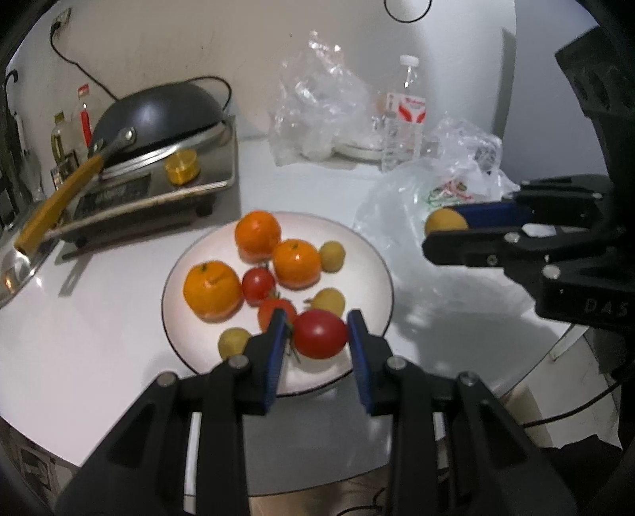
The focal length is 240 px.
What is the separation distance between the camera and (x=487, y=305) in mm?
193

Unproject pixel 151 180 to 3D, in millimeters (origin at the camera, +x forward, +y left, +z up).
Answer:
(228, 192, 90)

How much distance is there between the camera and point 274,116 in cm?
39.6

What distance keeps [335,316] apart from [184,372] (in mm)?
123

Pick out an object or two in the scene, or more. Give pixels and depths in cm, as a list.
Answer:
- white plate (368,254): 20.5 cm

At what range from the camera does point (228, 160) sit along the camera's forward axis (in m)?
0.253

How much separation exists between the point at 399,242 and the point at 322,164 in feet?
0.911

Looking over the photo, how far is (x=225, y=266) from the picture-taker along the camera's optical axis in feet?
0.558

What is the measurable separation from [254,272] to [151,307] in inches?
4.46

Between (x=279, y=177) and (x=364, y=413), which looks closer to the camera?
(x=364, y=413)

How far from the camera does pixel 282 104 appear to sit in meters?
0.364

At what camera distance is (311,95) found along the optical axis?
335 millimetres

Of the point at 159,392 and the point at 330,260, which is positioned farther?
the point at 330,260

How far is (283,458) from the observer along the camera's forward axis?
10.7cm

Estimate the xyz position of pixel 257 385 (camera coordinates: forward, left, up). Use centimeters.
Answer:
(6.9, 1.9, -4.1)

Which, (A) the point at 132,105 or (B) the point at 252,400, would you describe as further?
(A) the point at 132,105

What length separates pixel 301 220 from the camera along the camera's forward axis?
0.790 feet

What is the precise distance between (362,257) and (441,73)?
785 mm
